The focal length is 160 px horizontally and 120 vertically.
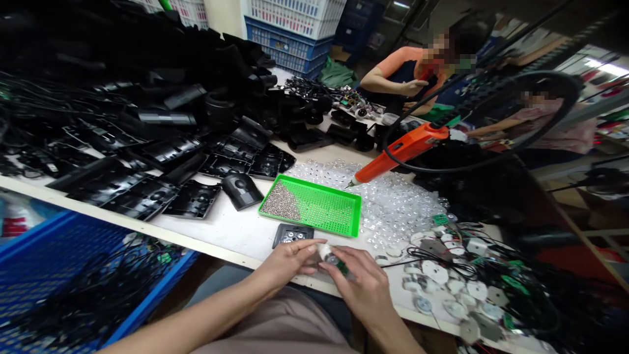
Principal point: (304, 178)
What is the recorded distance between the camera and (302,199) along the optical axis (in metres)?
0.422

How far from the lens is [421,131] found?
177 mm

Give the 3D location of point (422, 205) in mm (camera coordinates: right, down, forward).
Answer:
(350, 105, 465)

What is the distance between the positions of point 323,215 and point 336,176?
6.37 inches

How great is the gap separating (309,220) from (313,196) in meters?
0.090

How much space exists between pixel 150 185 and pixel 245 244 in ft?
0.904

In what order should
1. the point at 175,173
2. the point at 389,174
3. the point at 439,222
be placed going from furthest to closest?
the point at 389,174 → the point at 439,222 → the point at 175,173

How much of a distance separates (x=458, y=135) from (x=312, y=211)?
1010 mm

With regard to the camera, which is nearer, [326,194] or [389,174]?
[326,194]

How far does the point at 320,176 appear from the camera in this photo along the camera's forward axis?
480 millimetres

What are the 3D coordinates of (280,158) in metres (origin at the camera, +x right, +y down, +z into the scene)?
(-0.072, -0.078, 0.448)

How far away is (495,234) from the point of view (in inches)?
20.84

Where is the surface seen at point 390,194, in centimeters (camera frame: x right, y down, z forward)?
(25.9, 6.1, 47.8)

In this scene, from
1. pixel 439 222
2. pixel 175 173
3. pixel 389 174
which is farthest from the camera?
pixel 389 174

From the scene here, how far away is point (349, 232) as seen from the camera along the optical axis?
396 millimetres

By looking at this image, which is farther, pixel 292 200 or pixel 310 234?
pixel 292 200

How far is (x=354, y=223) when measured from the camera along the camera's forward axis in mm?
402

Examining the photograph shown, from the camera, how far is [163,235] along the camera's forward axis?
309mm

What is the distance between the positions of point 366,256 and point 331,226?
14.5 centimetres

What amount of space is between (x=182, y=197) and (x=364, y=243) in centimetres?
45.7

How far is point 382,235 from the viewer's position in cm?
41.5

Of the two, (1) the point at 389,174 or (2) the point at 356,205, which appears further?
(1) the point at 389,174

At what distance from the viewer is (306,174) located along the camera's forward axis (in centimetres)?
47.3
